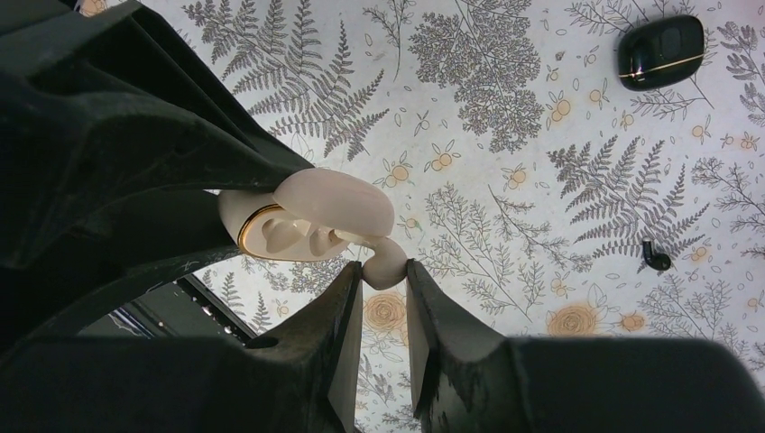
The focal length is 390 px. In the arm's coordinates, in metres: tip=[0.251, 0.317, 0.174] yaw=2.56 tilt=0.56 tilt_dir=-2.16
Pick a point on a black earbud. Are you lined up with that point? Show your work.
Black earbud: at (657, 259)
Going straight down, the gripper lands at: (384, 268)
Offset right in the picture ≈ 0.228 m
Offset up in the picture ≈ -0.072 m, ignoring height (the point only appears above the landing spot because of the viewpoint)
Picture right, in the arm's axes = (cos(yaw), sin(yaw)) = (cos(2.56), sin(2.56)) = (-0.836, 0.549)
Picture up, in the arm's axes = (-sin(yaw), cos(yaw)) = (-0.549, -0.836)
Move = offset right × picture right + offset up × picture up = 0.228 × (-0.836, 0.549) + (-0.072) × (-0.549, -0.836) = (-0.151, 0.185) m
Target = tip + move = (0.251, 0.317) + (-0.151, 0.185) = (0.100, 0.502) m
Length of the move = √((-0.151)² + 0.185²) = 0.239 m
Lined up (within 0.02 m)? 0.239 ≥ 0.02, so no
